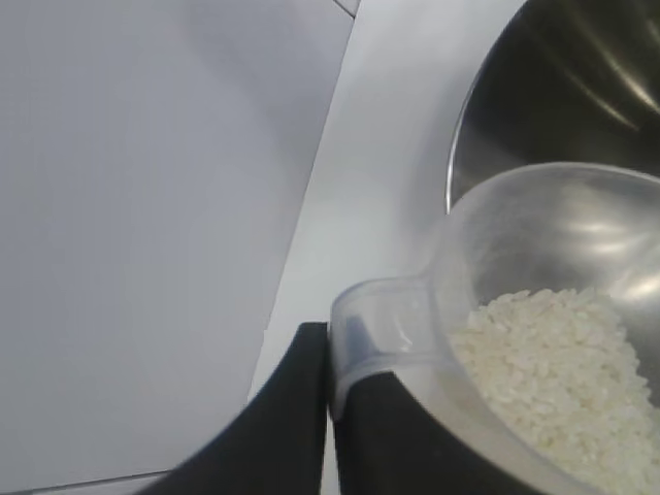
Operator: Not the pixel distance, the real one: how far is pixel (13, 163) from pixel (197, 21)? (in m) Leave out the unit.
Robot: 0.141
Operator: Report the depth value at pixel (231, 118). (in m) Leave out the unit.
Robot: 0.376
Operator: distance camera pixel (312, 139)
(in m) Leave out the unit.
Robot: 0.446
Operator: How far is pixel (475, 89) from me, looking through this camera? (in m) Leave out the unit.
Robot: 0.263
